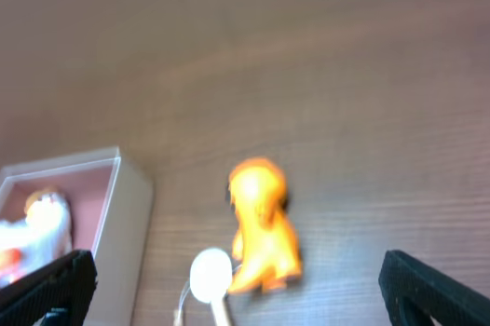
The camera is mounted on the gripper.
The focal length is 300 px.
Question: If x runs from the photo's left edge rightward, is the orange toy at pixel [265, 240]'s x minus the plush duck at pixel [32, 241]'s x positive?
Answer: yes

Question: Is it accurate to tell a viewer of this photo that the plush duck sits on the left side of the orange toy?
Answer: yes

